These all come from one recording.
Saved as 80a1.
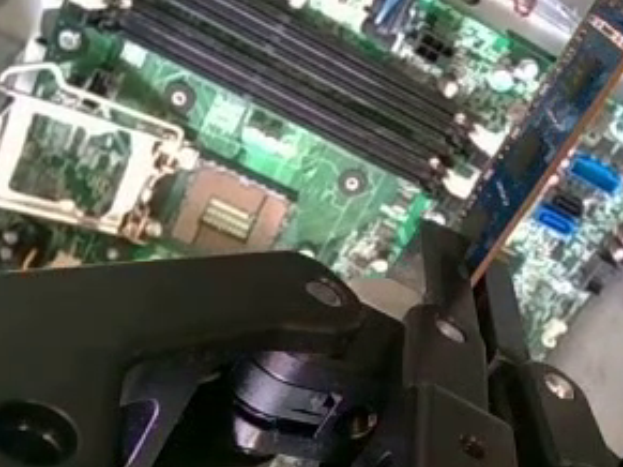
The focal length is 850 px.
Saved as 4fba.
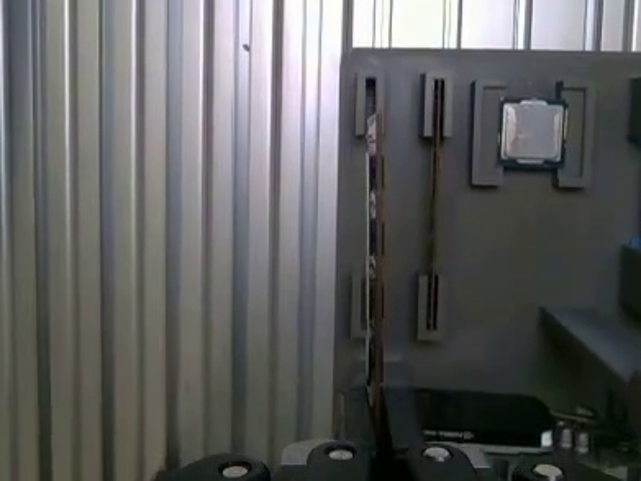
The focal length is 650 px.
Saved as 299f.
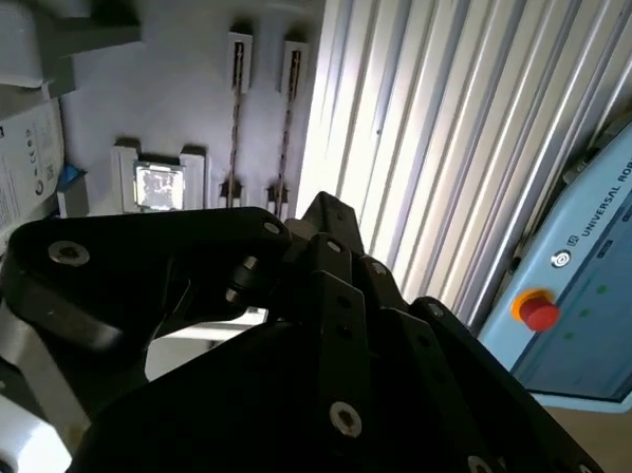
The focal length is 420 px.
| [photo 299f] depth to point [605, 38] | 30.4 cm. |
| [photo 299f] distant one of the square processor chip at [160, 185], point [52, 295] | The square processor chip at [160, 185]. |
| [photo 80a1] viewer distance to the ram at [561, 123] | 13.9 cm. |
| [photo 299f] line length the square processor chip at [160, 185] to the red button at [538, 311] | 32.0 cm. |
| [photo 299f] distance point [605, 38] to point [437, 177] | 15.2 cm. |
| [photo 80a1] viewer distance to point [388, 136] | 33.9 cm. |
